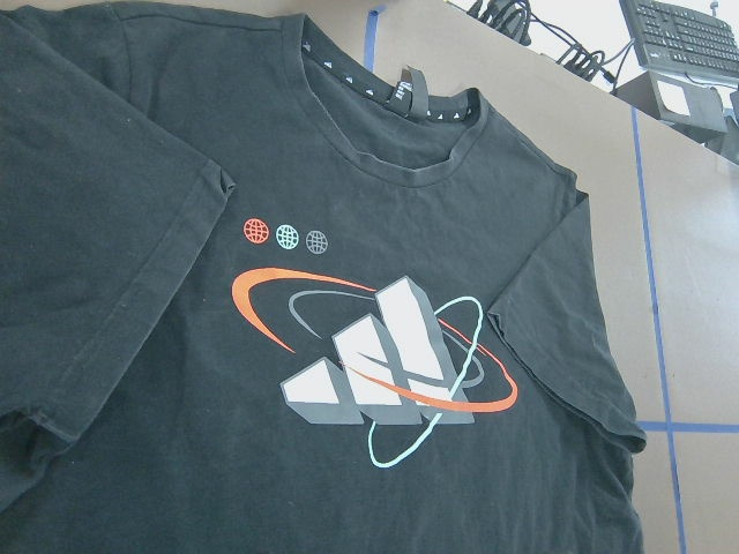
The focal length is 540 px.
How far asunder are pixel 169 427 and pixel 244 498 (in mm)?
63

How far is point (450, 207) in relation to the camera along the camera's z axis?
1.557 feet

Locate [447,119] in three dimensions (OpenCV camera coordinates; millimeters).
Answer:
(72, -149, 498)

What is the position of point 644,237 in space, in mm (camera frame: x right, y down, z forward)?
(328, -52, 642)

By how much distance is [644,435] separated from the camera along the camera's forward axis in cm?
47.5

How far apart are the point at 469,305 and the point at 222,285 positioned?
0.215m

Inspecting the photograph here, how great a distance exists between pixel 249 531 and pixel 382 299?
0.184 metres

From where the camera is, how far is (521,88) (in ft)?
1.878

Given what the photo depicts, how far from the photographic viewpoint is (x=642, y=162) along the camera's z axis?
67.6cm

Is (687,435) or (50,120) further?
(687,435)

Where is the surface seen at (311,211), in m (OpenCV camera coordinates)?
(-0.043, -0.050, 0.394)

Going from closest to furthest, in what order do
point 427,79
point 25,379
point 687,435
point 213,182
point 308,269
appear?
point 25,379 → point 213,182 → point 308,269 → point 427,79 → point 687,435

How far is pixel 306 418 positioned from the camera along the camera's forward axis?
0.359m

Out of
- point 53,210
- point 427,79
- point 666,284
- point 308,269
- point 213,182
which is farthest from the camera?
point 666,284

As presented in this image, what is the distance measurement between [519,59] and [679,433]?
0.447 metres

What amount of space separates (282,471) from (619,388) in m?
0.331

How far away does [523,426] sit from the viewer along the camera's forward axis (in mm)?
463

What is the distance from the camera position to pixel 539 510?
45.0cm

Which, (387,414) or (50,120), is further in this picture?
(387,414)

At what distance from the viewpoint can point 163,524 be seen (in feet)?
0.973

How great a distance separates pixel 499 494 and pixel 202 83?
0.383 metres

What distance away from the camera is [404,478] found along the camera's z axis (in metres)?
0.390

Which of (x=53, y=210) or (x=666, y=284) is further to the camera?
(x=666, y=284)
